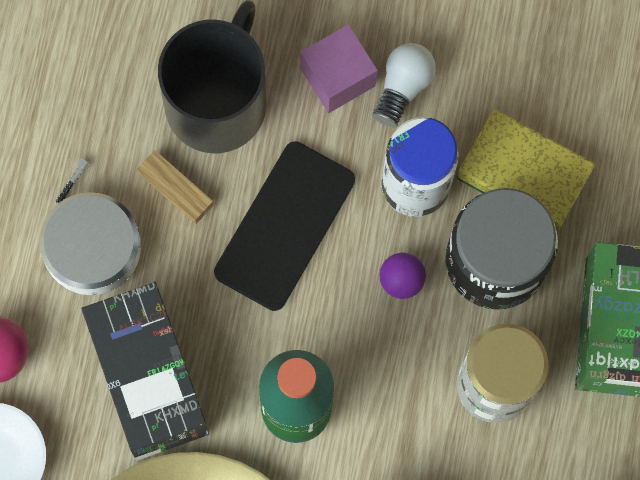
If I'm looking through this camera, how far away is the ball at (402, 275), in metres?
1.89m
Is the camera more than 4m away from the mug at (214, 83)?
nope
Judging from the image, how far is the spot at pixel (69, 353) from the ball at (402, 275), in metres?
0.29m
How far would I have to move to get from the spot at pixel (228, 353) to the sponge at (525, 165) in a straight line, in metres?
0.30m
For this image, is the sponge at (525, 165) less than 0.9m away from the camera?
nope
